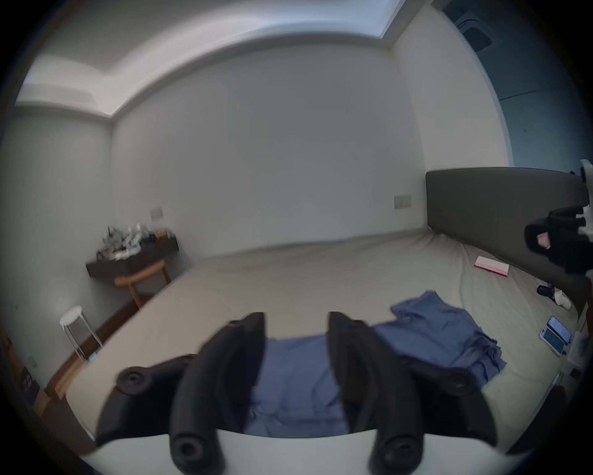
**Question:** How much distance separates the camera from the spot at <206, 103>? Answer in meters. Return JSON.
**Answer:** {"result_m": 1.068}

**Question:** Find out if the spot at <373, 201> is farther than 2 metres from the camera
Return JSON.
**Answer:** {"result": false}

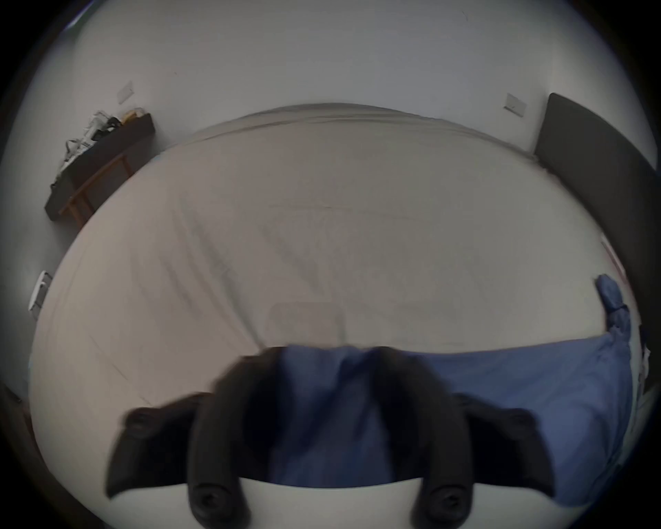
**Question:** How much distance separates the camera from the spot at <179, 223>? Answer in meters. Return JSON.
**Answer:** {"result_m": 0.193}

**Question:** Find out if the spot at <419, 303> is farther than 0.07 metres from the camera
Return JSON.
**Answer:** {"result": true}

